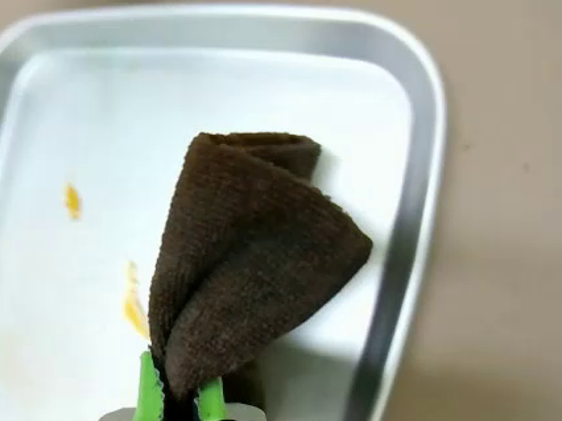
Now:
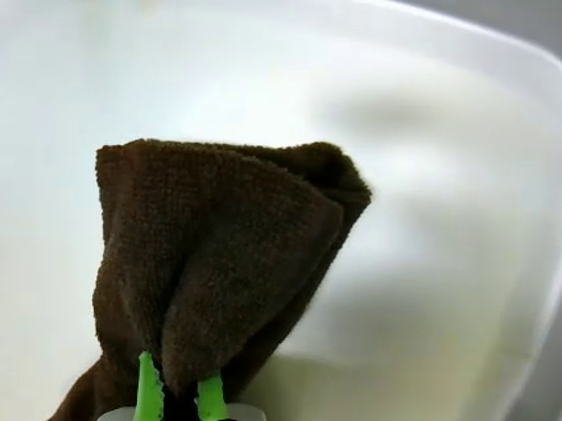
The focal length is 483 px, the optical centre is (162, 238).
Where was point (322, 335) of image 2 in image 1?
hidden
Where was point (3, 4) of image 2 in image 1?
[48, 74]
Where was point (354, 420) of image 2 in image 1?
hidden
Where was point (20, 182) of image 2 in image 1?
[51, 182]
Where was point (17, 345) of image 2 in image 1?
[38, 292]
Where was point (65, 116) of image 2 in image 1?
[81, 140]
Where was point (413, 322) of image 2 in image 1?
hidden
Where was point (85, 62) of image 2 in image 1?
[94, 108]
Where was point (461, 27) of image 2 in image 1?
[306, 66]
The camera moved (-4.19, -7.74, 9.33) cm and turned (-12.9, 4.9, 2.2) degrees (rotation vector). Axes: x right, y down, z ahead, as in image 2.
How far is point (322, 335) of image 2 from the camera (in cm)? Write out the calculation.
In image 1: hidden, so can't triangulate
Depth ≈ 15.4 cm
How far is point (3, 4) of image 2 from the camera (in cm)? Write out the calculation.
In image 1: (48, 74)
Lens distortion: too large to triangulate
Depth ≈ 18.1 cm
